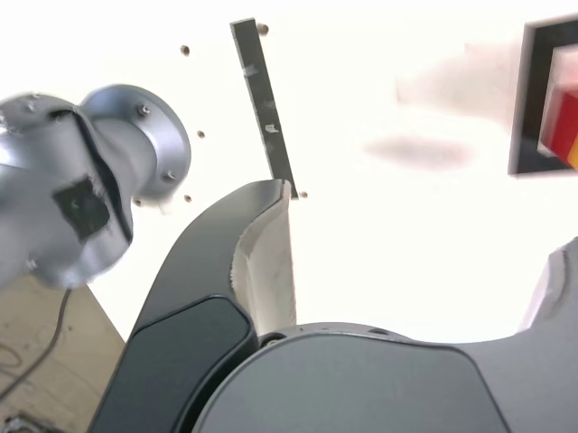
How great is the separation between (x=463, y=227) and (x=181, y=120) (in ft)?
0.853

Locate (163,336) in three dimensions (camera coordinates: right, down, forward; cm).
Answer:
(-2.4, 2.3, 6.8)

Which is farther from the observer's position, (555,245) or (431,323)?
(431,323)

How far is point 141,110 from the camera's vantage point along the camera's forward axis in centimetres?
28.9

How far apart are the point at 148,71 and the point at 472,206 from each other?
289 mm

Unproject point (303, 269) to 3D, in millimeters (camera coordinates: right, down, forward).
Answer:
(18, 54, 365)

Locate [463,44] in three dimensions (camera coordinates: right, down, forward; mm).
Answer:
(118, -115, 232)

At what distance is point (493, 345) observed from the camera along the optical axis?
0.184ft

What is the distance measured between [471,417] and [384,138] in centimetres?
25.1

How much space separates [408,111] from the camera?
0.261 m

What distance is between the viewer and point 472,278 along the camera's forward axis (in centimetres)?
32.9

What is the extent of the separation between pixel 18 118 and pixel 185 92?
0.398ft

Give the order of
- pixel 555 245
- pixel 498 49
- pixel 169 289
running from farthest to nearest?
pixel 555 245, pixel 498 49, pixel 169 289

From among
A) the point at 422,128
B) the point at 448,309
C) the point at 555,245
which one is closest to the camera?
the point at 422,128

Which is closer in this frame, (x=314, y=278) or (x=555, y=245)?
(x=555, y=245)

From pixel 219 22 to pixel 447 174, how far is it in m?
0.209

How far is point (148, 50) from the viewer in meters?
0.276

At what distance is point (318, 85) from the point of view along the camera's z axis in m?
0.265

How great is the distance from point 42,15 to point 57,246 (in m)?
0.197

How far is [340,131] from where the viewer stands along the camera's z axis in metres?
0.280

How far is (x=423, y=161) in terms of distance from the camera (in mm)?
280

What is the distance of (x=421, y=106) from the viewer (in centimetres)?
25.8

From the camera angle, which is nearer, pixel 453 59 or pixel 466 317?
pixel 453 59
